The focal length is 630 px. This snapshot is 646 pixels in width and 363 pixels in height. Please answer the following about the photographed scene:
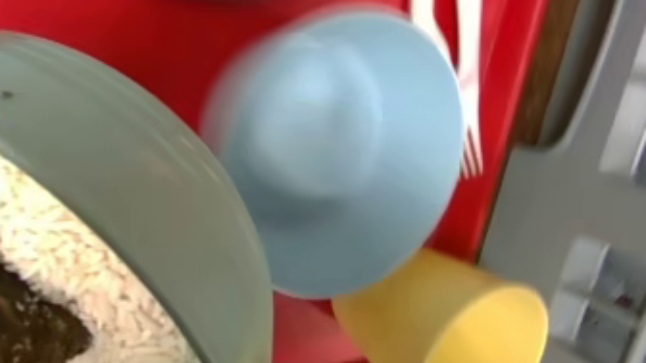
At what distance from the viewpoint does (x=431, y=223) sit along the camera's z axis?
28.4cm

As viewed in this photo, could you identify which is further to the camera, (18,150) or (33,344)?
(33,344)

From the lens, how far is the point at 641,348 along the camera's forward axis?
12.60 inches

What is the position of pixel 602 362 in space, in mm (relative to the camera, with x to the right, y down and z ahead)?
(143, 93, 334)

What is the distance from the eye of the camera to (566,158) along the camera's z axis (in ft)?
1.153

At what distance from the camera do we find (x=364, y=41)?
278 mm

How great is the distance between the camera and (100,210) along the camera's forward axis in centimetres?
7.0

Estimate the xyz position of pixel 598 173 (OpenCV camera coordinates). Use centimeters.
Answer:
(14.1, -0.4, 33.7)

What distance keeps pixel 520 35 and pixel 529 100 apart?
47mm

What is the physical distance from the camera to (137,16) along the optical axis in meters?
0.235

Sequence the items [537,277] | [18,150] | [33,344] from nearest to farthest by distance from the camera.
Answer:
[18,150] → [33,344] → [537,277]

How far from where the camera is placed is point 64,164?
7.2 cm

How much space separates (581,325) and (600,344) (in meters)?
0.014

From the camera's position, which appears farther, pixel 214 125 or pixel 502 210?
pixel 502 210

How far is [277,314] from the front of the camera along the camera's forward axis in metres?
0.312

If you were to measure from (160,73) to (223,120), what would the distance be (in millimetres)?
34

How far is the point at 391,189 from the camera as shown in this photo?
29.8cm

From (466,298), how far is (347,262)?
52mm

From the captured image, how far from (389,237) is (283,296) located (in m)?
0.064

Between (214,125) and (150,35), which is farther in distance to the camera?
(214,125)

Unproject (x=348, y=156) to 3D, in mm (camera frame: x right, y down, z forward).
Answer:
(11, -12, 302)

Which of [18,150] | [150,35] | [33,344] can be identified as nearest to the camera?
[18,150]
